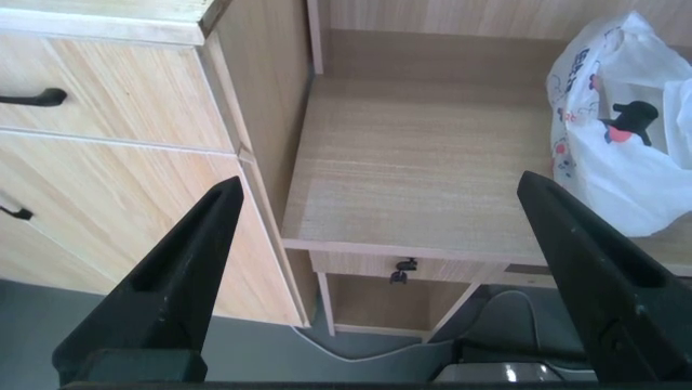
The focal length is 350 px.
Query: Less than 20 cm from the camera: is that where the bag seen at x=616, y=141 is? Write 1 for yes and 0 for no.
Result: 0
